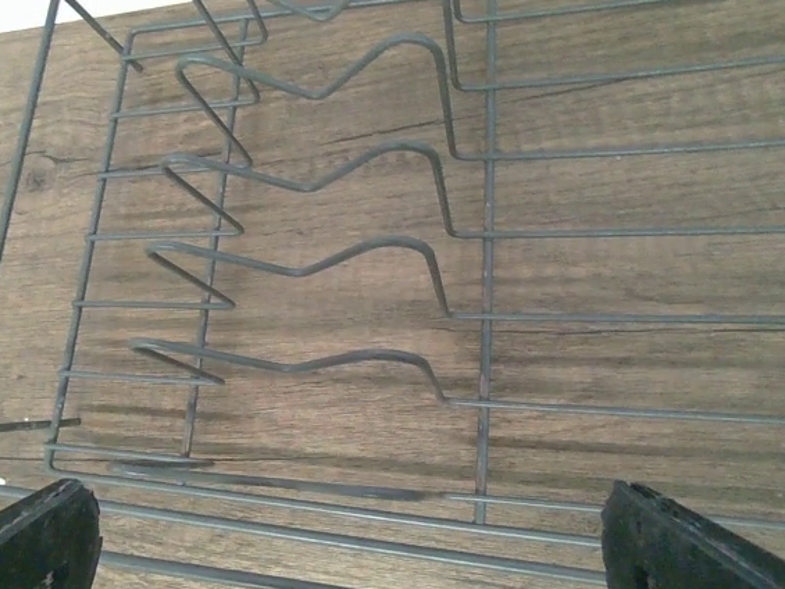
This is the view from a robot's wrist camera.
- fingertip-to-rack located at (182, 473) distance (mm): 144
